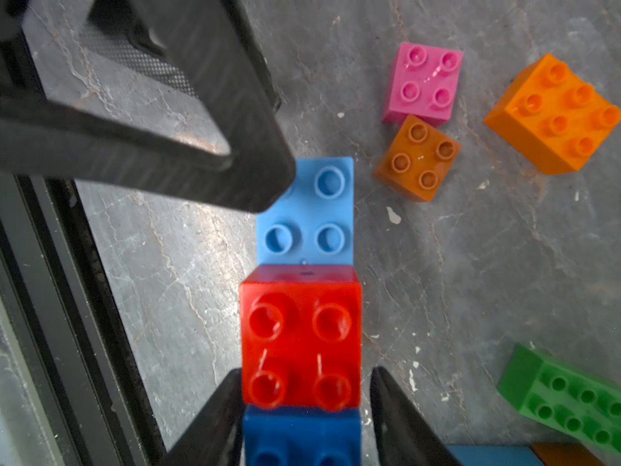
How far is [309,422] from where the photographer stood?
0.072 metres

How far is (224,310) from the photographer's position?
0.551 feet

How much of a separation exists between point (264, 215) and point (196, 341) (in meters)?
0.126

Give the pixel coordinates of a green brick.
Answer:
(575, 403)

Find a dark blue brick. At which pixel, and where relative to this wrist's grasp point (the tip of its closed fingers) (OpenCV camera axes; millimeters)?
(301, 436), offset (-2, 2, -23)

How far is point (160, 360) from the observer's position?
0.173 meters

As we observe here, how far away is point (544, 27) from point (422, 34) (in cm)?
6.6

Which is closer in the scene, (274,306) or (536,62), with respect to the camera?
(274,306)

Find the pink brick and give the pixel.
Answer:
(421, 84)

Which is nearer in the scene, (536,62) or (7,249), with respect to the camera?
(536,62)

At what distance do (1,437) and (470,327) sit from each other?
32.3cm

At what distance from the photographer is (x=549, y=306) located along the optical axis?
15.9 centimetres

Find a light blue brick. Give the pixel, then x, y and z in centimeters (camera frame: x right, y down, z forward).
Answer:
(305, 214), at (-0.2, -0.6, 8.5)

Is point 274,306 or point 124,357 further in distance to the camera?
point 124,357

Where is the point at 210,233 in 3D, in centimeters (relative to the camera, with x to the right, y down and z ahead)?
(-6.3, 0.0, 16.4)

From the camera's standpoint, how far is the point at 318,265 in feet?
0.279

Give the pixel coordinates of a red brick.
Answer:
(301, 335)

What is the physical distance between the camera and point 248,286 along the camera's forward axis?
0.072 m

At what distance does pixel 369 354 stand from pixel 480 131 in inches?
5.57

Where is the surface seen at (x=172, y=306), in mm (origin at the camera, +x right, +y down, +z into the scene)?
(-90, 45, 170)

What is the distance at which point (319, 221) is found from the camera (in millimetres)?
85

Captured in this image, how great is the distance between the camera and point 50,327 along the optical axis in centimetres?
17.2
